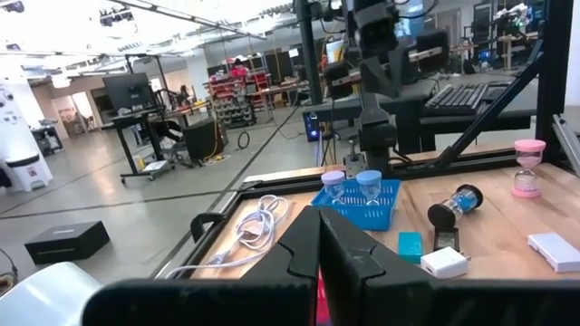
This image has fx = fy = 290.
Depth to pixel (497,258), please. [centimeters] ~40.6 cm.
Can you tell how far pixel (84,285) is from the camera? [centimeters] ~25.6 cm.
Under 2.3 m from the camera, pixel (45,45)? No.
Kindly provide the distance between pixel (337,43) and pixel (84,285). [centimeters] ~103.5 cm.
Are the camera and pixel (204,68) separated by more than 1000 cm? No.
